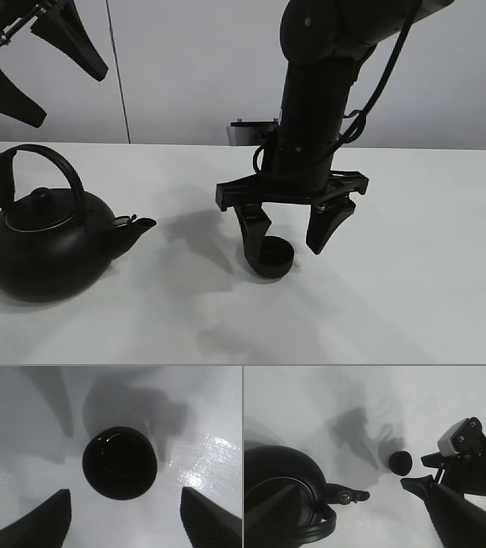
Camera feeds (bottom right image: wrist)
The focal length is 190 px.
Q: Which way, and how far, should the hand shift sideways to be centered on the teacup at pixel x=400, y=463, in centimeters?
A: 7.7 right
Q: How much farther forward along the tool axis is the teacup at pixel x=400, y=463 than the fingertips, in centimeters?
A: 24.1
